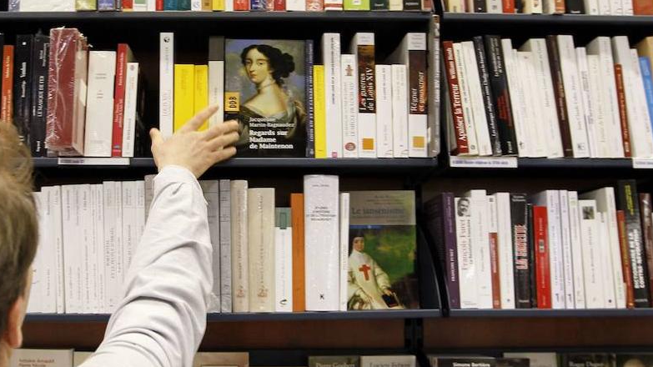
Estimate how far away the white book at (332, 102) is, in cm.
159.1
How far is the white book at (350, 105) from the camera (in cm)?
158.8
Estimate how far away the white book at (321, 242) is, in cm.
155.9
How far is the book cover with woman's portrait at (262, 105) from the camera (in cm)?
159.5
